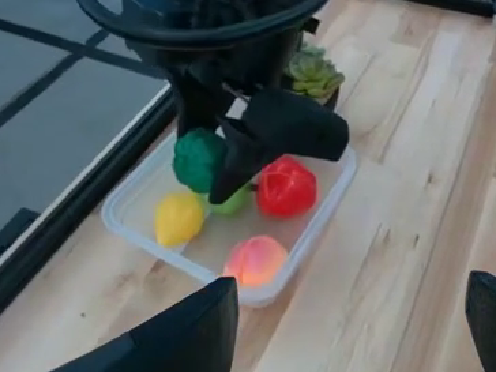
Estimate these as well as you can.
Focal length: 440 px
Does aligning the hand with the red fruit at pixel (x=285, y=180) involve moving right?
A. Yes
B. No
B.

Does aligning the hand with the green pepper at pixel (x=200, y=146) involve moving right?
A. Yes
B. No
B.

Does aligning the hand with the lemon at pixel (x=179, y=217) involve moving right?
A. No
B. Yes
A.

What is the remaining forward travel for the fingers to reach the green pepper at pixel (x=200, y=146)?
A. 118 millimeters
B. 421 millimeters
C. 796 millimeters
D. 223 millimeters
D.

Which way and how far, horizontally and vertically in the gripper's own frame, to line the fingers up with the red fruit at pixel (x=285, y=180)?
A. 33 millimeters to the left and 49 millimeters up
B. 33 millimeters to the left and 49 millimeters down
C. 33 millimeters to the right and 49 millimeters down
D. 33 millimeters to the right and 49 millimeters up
B.

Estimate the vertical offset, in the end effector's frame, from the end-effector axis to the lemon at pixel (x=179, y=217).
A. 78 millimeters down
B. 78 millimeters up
A.

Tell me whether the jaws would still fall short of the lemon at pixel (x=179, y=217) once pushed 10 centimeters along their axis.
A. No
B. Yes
B.

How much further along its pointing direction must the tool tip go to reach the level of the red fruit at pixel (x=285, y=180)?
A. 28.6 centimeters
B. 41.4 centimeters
A.

